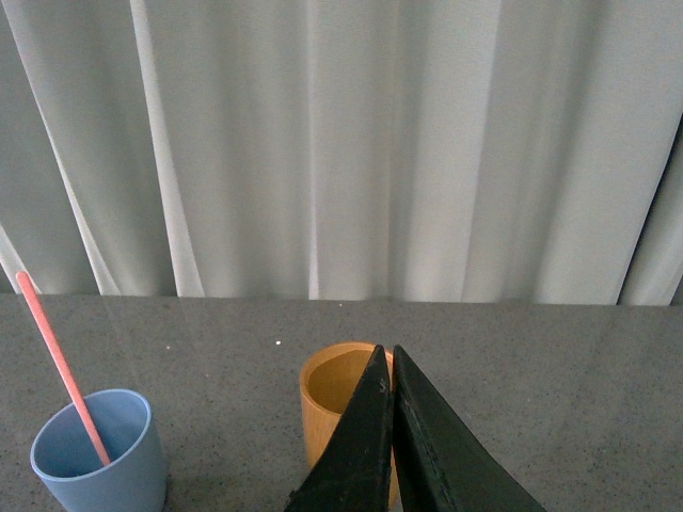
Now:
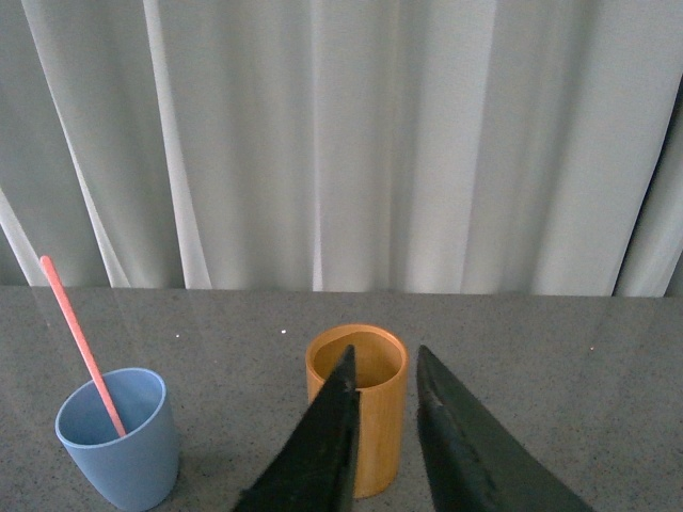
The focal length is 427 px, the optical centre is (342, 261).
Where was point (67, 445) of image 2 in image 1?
[44, 478]
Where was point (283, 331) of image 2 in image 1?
[278, 342]
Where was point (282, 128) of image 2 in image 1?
[276, 131]
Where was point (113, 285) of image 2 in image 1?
[103, 293]
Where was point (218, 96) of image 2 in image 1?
[209, 98]
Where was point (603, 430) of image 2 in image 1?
[611, 450]
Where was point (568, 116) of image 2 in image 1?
[573, 120]
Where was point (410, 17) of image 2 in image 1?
[410, 17]
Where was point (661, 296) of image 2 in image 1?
[667, 304]
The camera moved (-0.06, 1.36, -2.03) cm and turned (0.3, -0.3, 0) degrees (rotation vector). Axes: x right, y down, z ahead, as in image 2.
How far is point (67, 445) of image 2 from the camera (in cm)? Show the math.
In image 1: (44, 478)
Lens distortion: small
Corrected for the turn = (44, 478) rotated by (-0.3, 0.3, 0) degrees = (47, 480)
Shift in y = 480 - 445 = 35 px
Pixels from centre = 480 - 261 = 219 px
Depth = (focal length · move down - pixels from centre · move ahead) / shift = (427 · 1.36 - 219 · (-2.03)) / 35 = (580.72 - (-444.57)) / 35 = 1025.29 / 35 = 29.3 cm
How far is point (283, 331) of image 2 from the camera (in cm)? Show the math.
In image 1: (278, 342)
Lens distortion: small
Corrected for the turn = (278, 342) rotated by (-0.3, 0.3, 0) degrees = (280, 344)
Shift in y = 344 - 331 = 13 px
Pixels from centre = 344 - 261 = 83 px
Depth = (focal length · move down - pixels from centre · move ahead) / shift = (427 · 1.36 - 83 · (-2.03)) / 13 = (580.72 - (-168.49)) / 13 = 749.21 / 13 = 57.6 cm
